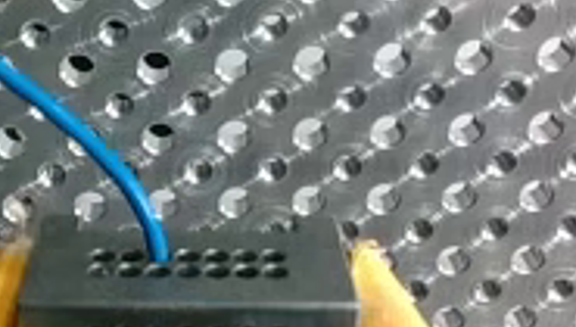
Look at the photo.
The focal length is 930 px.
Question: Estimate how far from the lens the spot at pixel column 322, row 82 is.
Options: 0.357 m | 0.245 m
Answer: 0.245 m

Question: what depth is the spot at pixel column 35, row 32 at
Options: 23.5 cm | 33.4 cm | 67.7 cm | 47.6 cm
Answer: 23.5 cm

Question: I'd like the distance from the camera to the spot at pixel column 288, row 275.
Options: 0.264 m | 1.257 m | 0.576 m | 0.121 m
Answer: 0.121 m

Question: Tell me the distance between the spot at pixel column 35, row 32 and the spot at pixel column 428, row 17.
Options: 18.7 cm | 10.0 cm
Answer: 10.0 cm

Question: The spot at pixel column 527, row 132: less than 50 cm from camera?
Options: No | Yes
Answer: Yes

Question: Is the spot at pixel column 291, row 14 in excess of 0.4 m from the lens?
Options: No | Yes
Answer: No

